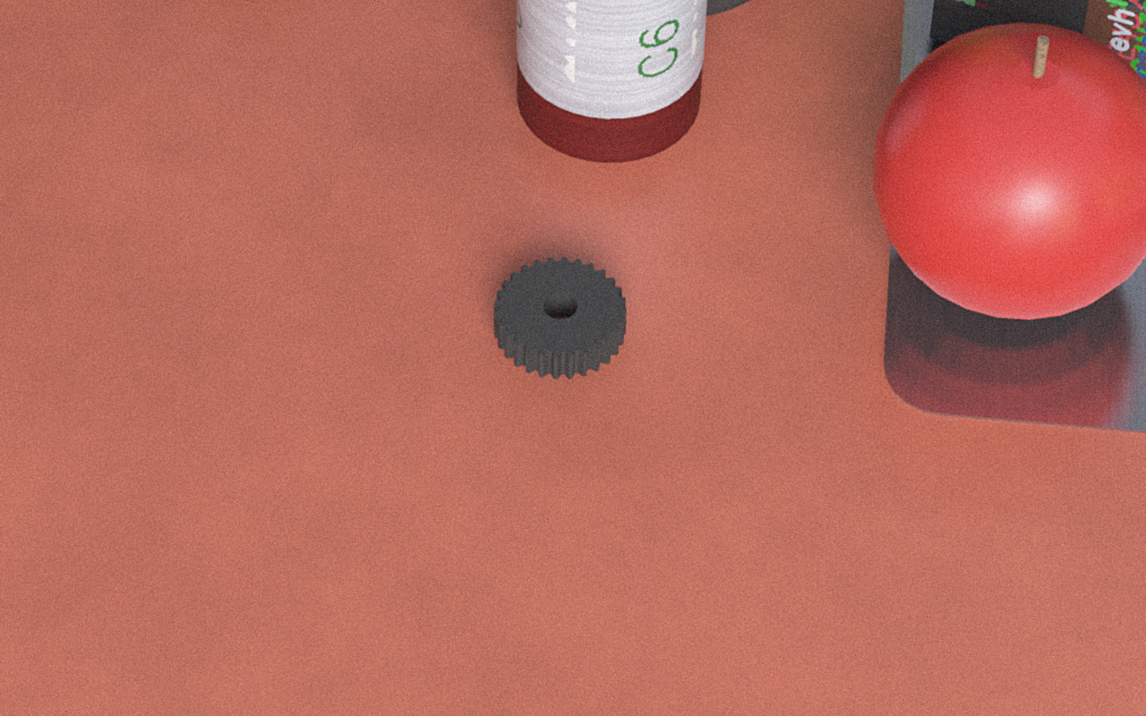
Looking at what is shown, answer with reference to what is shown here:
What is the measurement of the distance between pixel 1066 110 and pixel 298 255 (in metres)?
0.177

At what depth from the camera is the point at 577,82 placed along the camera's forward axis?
2.780 ft

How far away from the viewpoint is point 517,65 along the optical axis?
87.3 cm

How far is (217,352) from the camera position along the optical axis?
2.712 ft

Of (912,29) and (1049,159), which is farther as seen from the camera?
(912,29)

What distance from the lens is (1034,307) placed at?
0.811 m

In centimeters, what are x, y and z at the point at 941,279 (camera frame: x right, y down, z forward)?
(8.0, -1.7, 81.3)

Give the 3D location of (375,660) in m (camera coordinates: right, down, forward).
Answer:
(-0.041, 0.063, 0.773)

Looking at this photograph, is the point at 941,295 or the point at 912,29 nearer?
the point at 941,295

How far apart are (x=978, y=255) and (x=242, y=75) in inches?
7.46

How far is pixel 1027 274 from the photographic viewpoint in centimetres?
80.1

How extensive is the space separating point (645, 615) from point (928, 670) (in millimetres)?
60

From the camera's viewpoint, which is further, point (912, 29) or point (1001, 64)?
point (912, 29)

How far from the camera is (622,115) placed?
85.3 centimetres

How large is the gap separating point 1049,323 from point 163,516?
20.2 cm

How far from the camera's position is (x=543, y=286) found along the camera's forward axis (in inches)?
32.69

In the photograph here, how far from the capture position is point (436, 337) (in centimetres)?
83.0

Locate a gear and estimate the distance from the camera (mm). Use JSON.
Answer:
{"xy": [555, 337], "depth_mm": 821}
